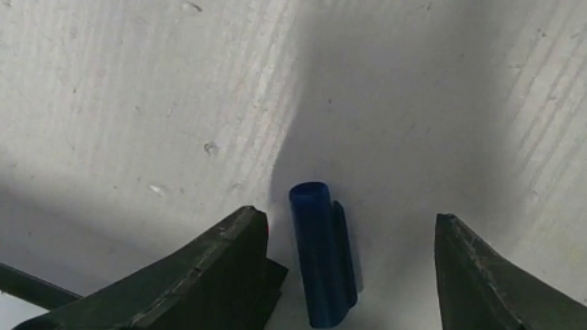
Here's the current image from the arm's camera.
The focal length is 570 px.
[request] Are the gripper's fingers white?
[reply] No, the gripper's fingers are black.
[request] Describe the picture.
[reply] A dark blue cylindrical object lies on a pale, worn surface between the two fingers of a gripper.
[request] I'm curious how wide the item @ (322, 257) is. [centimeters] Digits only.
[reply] 1.5
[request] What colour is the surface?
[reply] The surface is a light greyish white.
